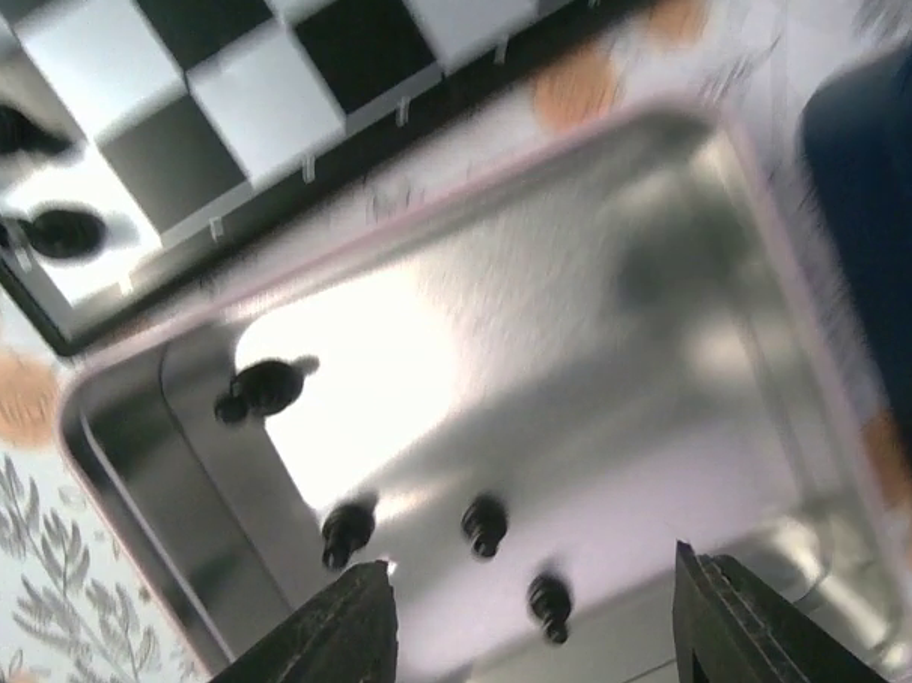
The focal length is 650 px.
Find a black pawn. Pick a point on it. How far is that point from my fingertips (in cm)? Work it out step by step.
Where the fingertips would meet: at (548, 596), depth ≈ 9.5 cm
Black pawn: at (548, 590), depth ≈ 22.9 cm
Ahead = object depth − fingertip depth = 22.9 − 9.5 = 13.4 cm
Right of the fingertips ≈ 0.3 cm
Down from the fingertips ≈ 4.5 cm
Distance = √(ahead² + right² + down²) = √(13.4² + 0.3² + 4.5²) = 14.1 cm
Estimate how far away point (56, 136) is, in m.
0.18
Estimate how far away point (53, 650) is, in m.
0.22
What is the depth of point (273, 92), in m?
0.18
